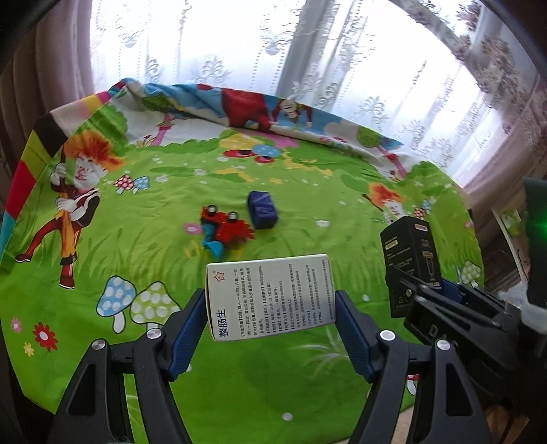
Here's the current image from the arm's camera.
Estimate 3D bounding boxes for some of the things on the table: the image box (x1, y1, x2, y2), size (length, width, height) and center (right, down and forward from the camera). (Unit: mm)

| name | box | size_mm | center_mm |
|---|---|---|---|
| red toy | [201, 205, 254, 247] | [64, 34, 35] | [-54, 11, 240] |

